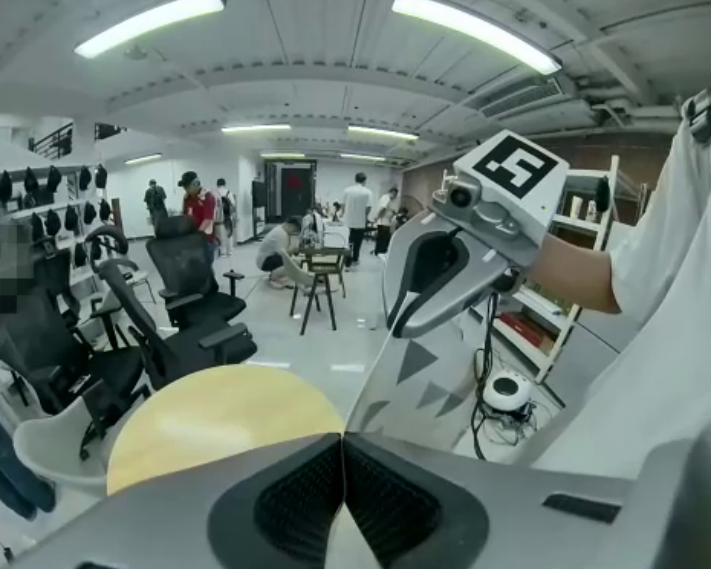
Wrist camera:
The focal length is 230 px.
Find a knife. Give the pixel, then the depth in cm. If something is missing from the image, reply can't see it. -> can't see it
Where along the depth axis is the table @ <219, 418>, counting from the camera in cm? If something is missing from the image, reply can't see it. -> 48
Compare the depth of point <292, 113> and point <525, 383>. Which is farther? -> point <292, 113>
